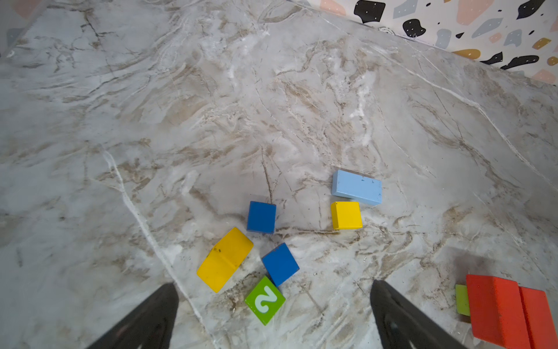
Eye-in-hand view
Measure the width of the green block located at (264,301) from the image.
About 3.0 cm across.

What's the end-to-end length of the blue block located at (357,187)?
Best guess, 6.5 cm.

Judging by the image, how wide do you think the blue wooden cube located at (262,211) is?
It's about 2.9 cm across.

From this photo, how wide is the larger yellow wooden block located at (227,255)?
2.9 cm

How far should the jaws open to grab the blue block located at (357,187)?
I'd put it at 3.1 cm.

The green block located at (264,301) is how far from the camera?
Maybe 19.3 cm.

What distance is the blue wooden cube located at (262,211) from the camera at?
Looks like 21.9 cm.

